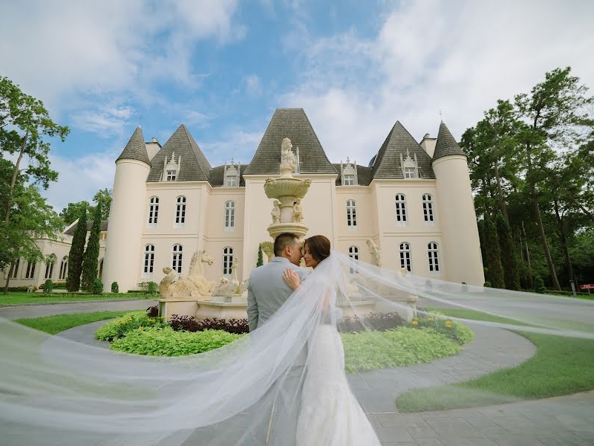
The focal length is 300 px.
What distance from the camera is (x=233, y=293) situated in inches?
420

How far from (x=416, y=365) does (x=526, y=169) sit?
31465 millimetres

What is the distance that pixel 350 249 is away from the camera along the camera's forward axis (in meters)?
27.9

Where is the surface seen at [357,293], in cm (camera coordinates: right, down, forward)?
(70, 82, 348)

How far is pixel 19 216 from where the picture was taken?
24460 millimetres

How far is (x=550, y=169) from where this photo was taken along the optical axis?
26.6m

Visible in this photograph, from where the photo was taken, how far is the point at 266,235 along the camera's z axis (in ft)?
83.5

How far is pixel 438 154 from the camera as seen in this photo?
27469 mm

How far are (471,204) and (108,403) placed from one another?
29428 millimetres

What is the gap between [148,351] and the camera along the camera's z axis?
638 cm

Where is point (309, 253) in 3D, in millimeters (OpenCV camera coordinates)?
(126, 299, 2982)

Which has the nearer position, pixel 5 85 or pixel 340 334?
pixel 340 334

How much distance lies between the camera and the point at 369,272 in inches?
145

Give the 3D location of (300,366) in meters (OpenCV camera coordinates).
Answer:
(0.02, 1.18, 2.46)

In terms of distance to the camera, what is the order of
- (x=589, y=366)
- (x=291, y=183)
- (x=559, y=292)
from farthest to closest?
(x=559, y=292) → (x=291, y=183) → (x=589, y=366)

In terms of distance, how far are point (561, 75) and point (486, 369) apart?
35.5m

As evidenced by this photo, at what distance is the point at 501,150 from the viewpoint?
28005 mm

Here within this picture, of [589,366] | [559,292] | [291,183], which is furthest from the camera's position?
[559,292]

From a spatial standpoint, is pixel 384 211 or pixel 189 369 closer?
pixel 189 369

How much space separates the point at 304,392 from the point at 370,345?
1.10 m

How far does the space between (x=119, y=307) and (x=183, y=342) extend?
11.8 metres

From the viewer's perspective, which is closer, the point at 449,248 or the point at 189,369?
the point at 189,369

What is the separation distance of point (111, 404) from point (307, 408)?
4.64 feet
